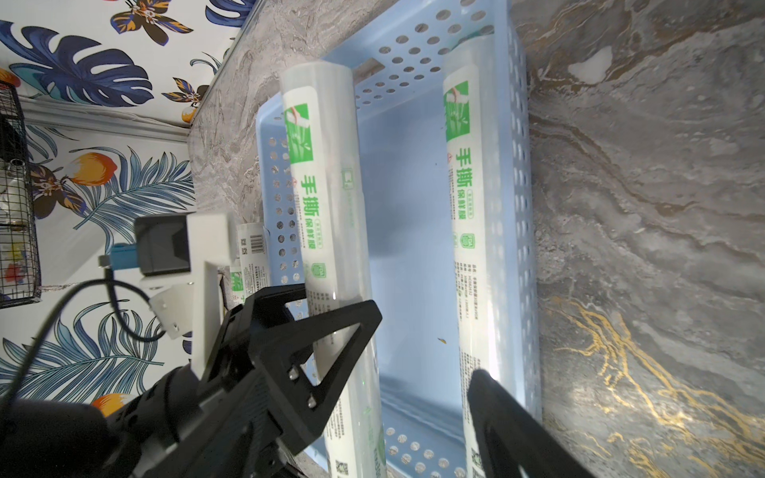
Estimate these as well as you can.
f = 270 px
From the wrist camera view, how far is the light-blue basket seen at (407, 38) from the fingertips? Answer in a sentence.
The gap is 19.5cm.
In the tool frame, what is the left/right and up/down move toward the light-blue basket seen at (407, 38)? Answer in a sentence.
Move the gripper 2.3cm to the right and 11.7cm up.
